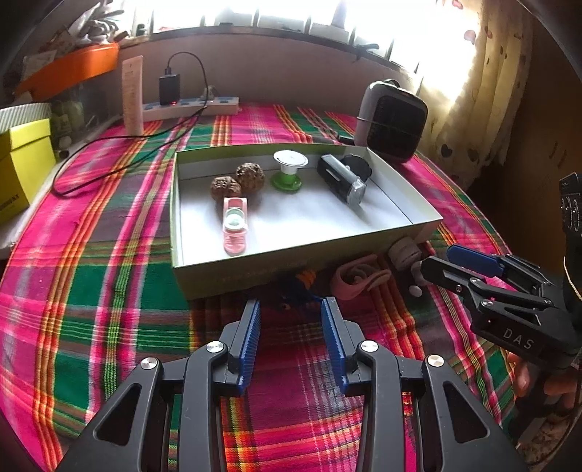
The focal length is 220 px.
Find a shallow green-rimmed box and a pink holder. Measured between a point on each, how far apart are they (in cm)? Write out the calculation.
Shallow green-rimmed box: pixel (306, 228), depth ≈ 19.4 cm
Pink holder: pixel (235, 223), depth ≈ 15.1 cm
Gap in the image plane ≈ 5.1 cm
Depth gap = 19.4 − 15.1 = 4.3 cm
Straight-line distance = √(gap in the image plane² + depth gap²) = √(5.1² + 4.3²) = 6.7 cm
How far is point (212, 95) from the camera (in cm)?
38.1
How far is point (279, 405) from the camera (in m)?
0.102
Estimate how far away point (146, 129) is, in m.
0.311
